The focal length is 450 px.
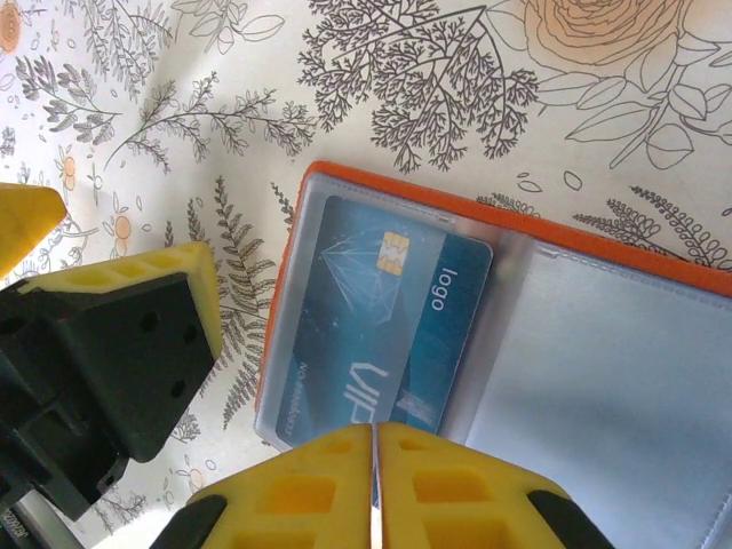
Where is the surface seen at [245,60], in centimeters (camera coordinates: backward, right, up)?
(-16.4, -4.6, 7.9)

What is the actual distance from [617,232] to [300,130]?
10.3cm

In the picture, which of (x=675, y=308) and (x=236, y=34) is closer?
(x=675, y=308)

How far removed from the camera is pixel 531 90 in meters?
0.113

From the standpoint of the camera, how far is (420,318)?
0.387 feet

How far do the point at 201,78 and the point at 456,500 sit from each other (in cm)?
17.5

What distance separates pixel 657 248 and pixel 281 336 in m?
0.108

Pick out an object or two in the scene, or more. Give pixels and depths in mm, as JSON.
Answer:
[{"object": "card holder", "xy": [618, 378], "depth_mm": 100}, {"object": "credit card", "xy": [384, 315], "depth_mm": 124}]

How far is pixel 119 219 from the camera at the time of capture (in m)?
0.214

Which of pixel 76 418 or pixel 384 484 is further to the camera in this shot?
pixel 76 418

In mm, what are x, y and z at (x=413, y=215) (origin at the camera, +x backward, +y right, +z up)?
(-121, 12, 16)

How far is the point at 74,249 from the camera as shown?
0.786ft

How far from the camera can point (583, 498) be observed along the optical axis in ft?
0.347

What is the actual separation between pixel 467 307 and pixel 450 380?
21mm

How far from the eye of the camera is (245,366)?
0.176 meters

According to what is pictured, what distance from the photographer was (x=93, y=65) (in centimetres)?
21.7

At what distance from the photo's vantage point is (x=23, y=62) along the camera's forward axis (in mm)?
254

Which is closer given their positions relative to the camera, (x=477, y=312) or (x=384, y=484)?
(x=384, y=484)
